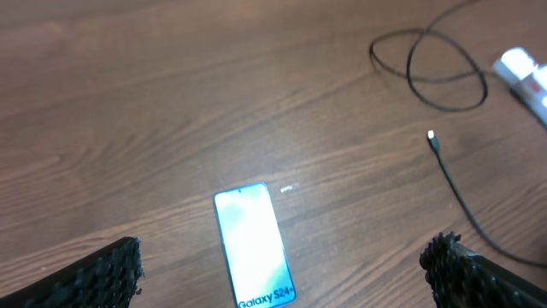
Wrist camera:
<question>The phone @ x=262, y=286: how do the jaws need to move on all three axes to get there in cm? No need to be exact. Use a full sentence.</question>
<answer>The hand-frame displacement from the fingertips to the phone is 1cm left, 23cm down and 17cm forward.</answer>
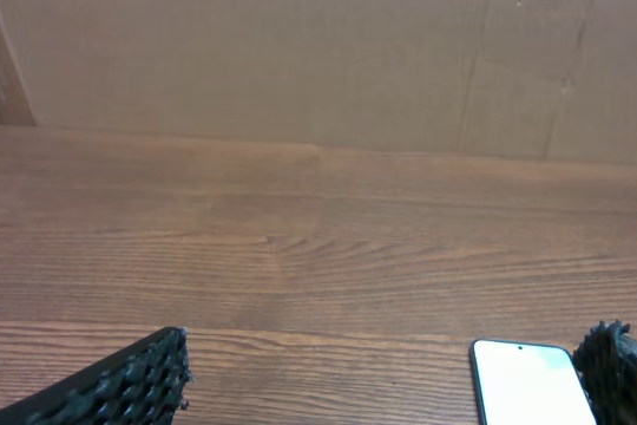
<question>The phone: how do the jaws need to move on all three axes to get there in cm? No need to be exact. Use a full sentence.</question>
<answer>The hand-frame displacement from the fingertips to the phone is 11cm right, 15cm down and 11cm forward.</answer>
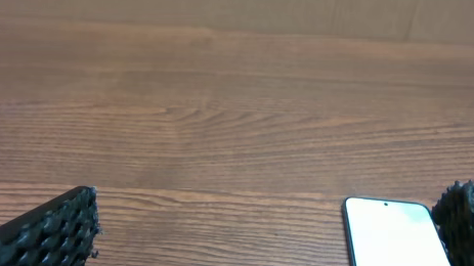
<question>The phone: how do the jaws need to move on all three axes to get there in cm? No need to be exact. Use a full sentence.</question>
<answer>The hand-frame displacement from the fingertips to the phone is 11cm right, 15cm down and 11cm forward.</answer>
